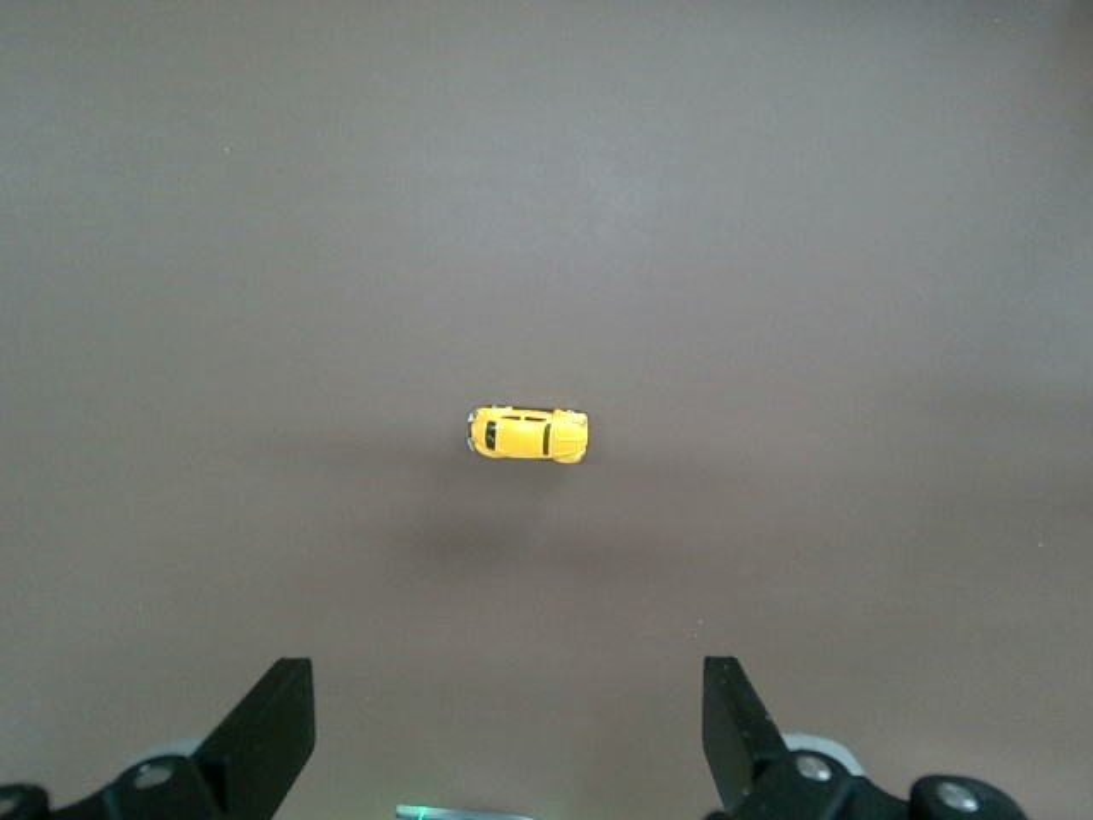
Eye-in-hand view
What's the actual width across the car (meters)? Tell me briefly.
The car has a width of 0.045 meters.
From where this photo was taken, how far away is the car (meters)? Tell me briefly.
The depth of the car is 0.586 meters.
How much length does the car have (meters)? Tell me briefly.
In real life, the car is about 0.109 meters long.
